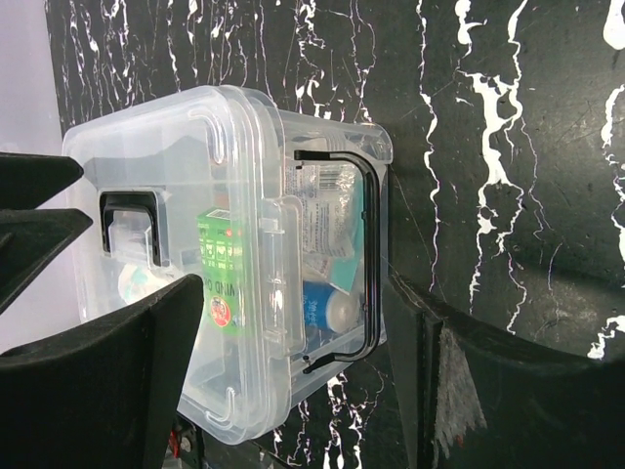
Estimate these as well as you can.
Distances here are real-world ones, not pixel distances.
measured distance the spot at pixel (192, 145) to the spot at pixel (158, 345)	10.3 cm.
depth to the spot at pixel (128, 195)	22.0 cm.
the spot at pixel (158, 345) range from camera	10.4 cm.
the spot at pixel (70, 195) to the spot at pixel (401, 389) dist	28.3 cm.
spatial distance the spot at pixel (100, 280) to the spot at pixel (128, 195)	11.3 cm.
